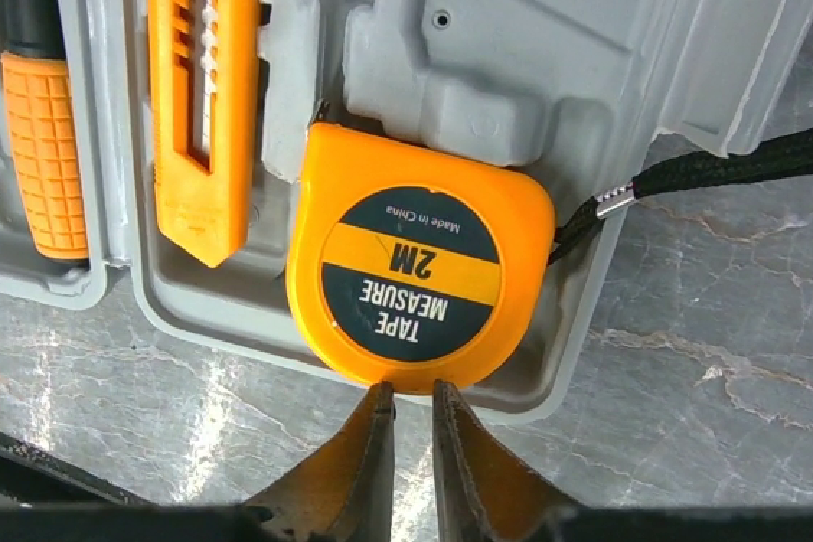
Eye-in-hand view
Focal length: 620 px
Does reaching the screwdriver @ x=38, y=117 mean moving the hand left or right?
Going by the photo, left.
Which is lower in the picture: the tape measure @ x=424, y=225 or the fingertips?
The fingertips are lower in the picture.
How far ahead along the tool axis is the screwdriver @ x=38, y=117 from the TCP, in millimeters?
Approx. 53 millimeters.
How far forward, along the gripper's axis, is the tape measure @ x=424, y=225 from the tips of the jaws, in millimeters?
The tape measure @ x=424, y=225 is 18 millimeters ahead.
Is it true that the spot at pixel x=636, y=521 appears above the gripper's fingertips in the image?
No.
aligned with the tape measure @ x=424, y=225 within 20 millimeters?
no
